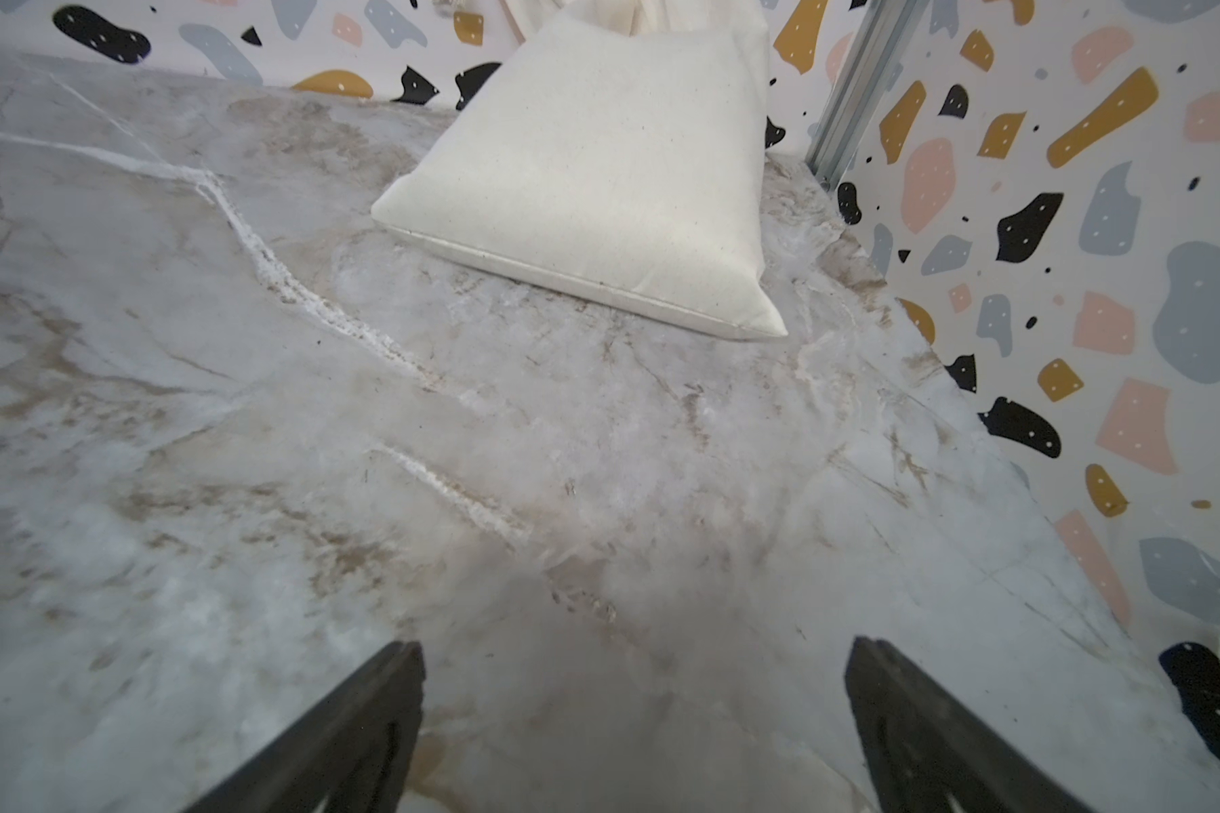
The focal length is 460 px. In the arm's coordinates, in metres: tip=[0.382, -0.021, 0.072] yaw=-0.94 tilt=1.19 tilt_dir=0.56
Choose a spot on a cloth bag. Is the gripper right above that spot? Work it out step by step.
Cloth bag: at (585, 188)
Spot straight below the gripper: (611, 716)
Offset right in the image ≈ -0.028 m
Offset up in the image ≈ 0.170 m
Image right, in the arm's axes = (cos(yaw), sin(yaw)) = (cos(-0.94), sin(-0.94)) = (0.590, -0.808)
Image up, in the arm's axes = (-sin(yaw), cos(yaw)) = (0.808, 0.590)
Move = offset right × image right + offset up × image up = -0.028 × (0.590, -0.808) + 0.170 × (0.808, 0.590) = (0.121, 0.123) m
Goal = tip + move = (0.382, -0.021) + (0.121, 0.123) = (0.503, 0.102) m
Length of the move = √(0.121² + 0.123²) = 0.173 m
Lined up (within 0.02 m)? 0.173 ≥ 0.02, so no
